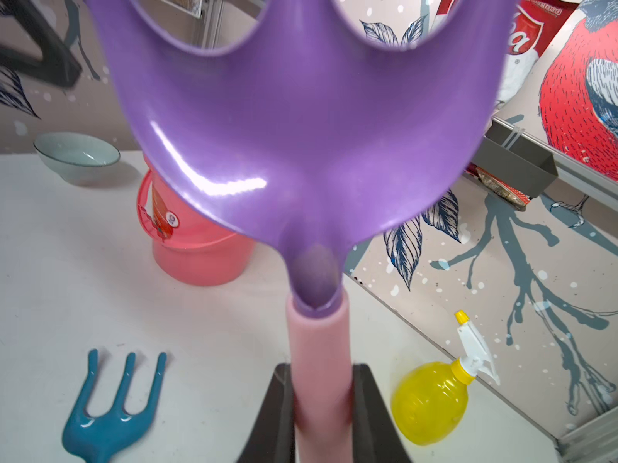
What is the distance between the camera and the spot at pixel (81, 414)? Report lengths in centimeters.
28.2
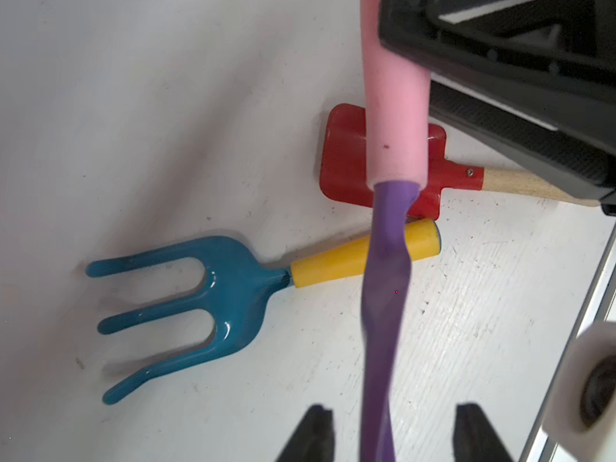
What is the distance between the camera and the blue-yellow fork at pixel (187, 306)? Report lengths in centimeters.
27.1
